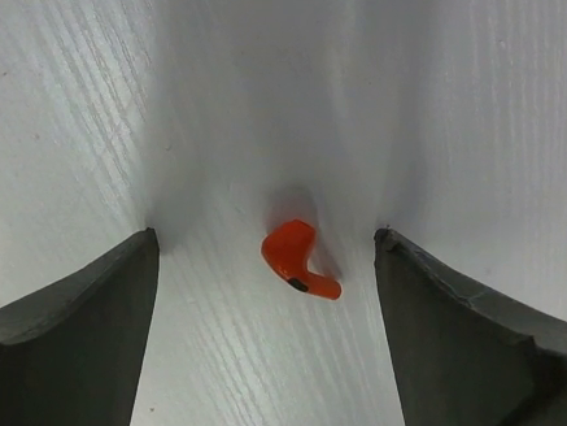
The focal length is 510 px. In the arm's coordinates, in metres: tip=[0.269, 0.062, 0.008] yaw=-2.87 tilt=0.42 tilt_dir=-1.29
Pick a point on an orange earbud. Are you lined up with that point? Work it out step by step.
Orange earbud: pixel (288, 246)
Spot straight below the gripper: (266, 239)
Offset right in the image ≈ 0.007 m
Offset up in the image ≈ 0.001 m
Image right, in the arm's axes = (cos(yaw), sin(yaw)) = (cos(-2.87), sin(-2.87)) = (-0.963, -0.268)
Image up, in the arm's axes = (-sin(yaw), cos(yaw)) = (0.268, -0.963)
Move = offset right * image right + offset up * image up = 0.007 * (-0.963, -0.268) + 0.001 * (0.268, -0.963) = (-0.006, -0.003) m
Target = tip + move = (0.269, 0.062) + (-0.006, -0.003) = (0.263, 0.059) m
Distance to move = sqrt((-0.006)^2 + (-0.003)^2) = 0.007 m
Lined up (within 0.02 m)? 0.007 < 0.02, so yes
